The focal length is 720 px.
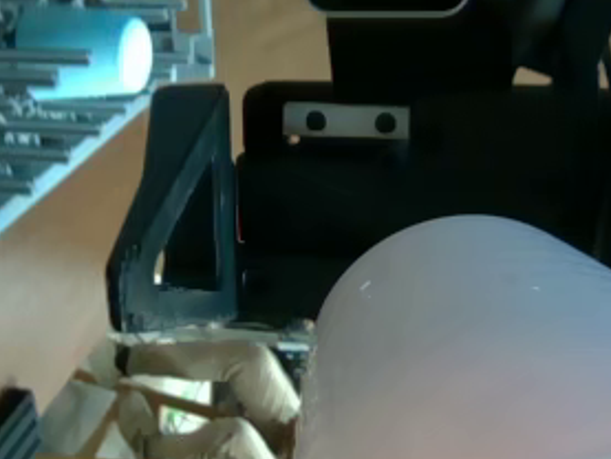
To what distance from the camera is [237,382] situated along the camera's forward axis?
2148mm

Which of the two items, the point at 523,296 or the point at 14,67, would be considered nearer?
the point at 523,296

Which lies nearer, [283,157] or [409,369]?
[409,369]

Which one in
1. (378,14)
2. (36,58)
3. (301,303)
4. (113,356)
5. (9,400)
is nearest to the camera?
(378,14)

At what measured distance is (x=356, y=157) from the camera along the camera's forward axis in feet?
0.671

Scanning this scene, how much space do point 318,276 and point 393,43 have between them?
2.61 inches

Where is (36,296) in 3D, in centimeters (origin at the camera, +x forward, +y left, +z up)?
(64.1, 24.5, -6.1)

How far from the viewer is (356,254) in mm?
204

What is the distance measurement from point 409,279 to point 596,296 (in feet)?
0.103

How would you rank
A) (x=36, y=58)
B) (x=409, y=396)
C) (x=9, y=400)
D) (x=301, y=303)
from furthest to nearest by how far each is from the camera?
(x=9, y=400), (x=36, y=58), (x=301, y=303), (x=409, y=396)

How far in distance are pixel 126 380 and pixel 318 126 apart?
2.213 m

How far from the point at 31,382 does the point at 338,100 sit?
0.537m

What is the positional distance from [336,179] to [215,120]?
0.127 feet

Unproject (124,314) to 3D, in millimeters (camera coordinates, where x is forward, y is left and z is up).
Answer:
(138, 35, -17)

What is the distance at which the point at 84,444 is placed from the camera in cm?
218.9

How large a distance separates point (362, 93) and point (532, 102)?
46 mm

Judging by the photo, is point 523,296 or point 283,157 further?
point 283,157

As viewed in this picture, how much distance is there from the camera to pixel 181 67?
78.2cm

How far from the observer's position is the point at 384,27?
0.192 m

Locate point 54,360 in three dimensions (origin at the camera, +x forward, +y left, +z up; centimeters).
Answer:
(68.1, 24.4, -12.7)

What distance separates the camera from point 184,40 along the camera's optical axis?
0.772 metres

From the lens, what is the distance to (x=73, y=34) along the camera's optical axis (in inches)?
21.05

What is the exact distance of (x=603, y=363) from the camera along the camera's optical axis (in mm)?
66
